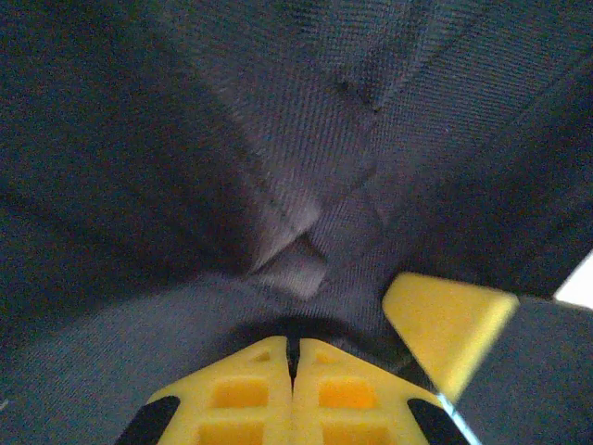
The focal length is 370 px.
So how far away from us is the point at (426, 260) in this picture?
13.3 centimeters
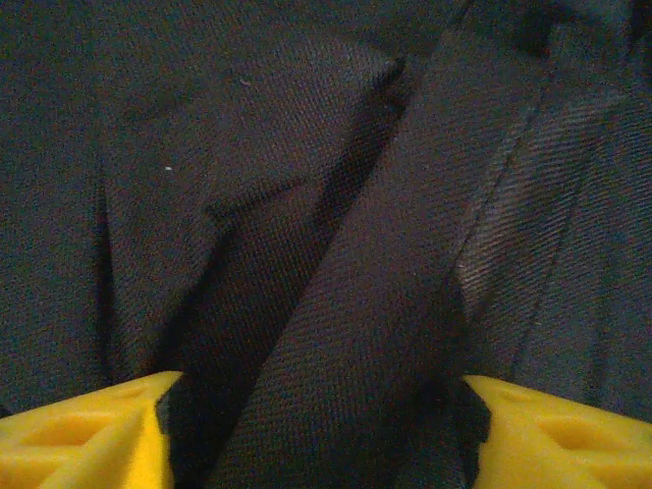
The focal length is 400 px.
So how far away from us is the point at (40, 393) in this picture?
10.5 centimeters
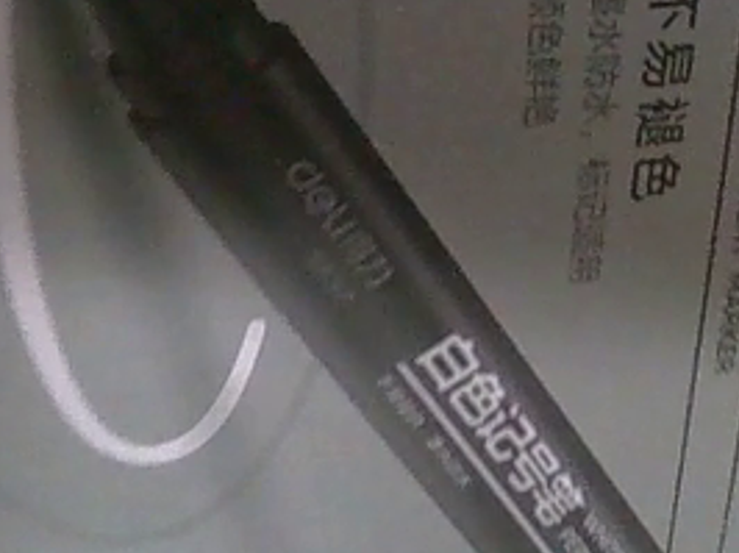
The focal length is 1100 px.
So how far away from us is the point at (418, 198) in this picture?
8.2 centimeters
